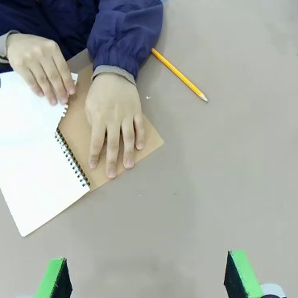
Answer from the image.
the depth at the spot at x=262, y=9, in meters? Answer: 0.511 meters
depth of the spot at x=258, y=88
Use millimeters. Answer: 458 millimeters
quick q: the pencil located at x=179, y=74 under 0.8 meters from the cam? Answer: yes
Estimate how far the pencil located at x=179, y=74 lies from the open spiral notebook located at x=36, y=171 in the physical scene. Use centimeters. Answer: 28.6 centimeters
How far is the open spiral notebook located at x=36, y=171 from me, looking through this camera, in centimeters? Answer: 45.8 centimeters
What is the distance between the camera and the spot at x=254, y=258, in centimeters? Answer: 37.7 centimeters
